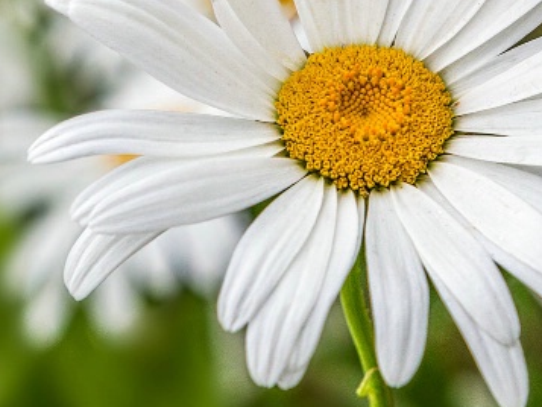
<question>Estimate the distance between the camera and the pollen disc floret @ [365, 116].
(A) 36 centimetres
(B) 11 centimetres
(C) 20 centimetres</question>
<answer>(C) 20 centimetres</answer>
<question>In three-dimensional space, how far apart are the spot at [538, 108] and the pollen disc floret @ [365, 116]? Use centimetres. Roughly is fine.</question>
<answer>2 centimetres.</answer>
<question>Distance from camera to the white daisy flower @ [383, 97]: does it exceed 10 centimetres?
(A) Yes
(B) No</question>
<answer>(A) Yes</answer>
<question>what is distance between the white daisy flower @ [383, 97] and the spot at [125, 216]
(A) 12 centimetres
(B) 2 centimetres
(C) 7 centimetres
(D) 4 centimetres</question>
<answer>(D) 4 centimetres</answer>
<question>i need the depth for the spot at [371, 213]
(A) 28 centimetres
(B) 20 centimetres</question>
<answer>(B) 20 centimetres</answer>
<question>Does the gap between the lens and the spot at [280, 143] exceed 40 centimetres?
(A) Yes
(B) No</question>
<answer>(B) No</answer>
